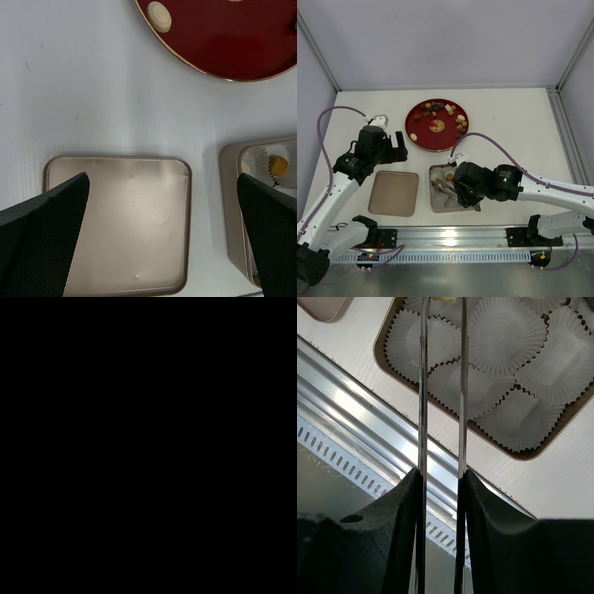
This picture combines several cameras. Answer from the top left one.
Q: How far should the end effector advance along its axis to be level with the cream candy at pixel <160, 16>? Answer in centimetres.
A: approx. 23.7 centimetres
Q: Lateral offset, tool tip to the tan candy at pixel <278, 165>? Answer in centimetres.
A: 16.1 centimetres right
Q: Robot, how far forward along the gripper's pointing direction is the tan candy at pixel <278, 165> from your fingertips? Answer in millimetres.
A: approx. 119 millimetres
